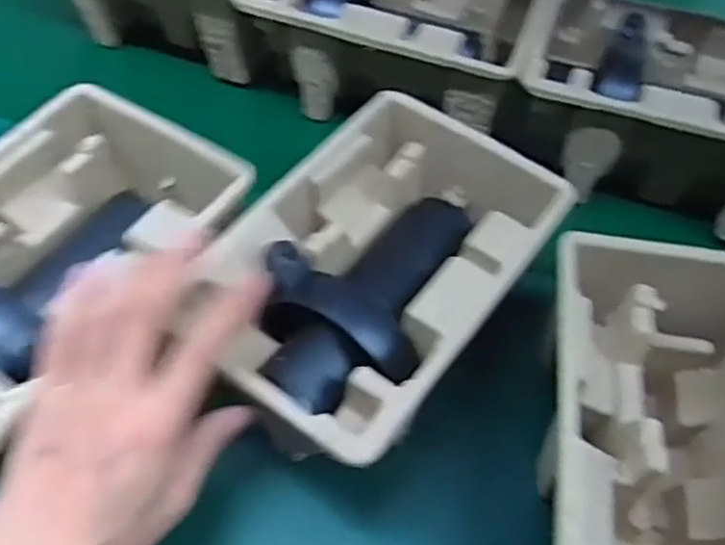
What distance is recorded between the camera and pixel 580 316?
37.3cm

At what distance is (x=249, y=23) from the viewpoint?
55.9 centimetres

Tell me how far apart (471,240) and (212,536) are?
233 mm

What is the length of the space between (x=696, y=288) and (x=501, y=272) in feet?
0.599

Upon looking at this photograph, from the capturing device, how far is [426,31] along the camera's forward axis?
524 millimetres

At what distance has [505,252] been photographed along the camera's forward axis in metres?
0.399

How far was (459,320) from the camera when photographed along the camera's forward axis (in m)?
0.375

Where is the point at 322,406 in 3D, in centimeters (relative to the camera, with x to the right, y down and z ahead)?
(-2.1, 7.1, 37.1)

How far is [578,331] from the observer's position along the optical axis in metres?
0.369

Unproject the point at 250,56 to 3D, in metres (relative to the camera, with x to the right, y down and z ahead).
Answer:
(-0.096, -0.185, 0.607)

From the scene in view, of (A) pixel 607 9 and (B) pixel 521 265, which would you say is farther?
(A) pixel 607 9

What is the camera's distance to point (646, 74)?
0.548 metres

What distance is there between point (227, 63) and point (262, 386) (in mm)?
365

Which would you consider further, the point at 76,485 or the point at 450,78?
the point at 450,78

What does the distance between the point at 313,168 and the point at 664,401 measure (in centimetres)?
26.5

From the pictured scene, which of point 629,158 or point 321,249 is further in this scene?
point 629,158

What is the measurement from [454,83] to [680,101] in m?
0.159

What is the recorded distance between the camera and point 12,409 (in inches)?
12.86

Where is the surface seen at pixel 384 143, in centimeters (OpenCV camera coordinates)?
(1.5, -8.8, 48.5)

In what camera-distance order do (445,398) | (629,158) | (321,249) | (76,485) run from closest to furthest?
(76,485) → (321,249) → (445,398) → (629,158)

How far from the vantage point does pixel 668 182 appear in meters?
0.539

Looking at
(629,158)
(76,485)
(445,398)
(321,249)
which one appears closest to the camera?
(76,485)

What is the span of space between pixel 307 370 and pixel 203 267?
0.257 feet
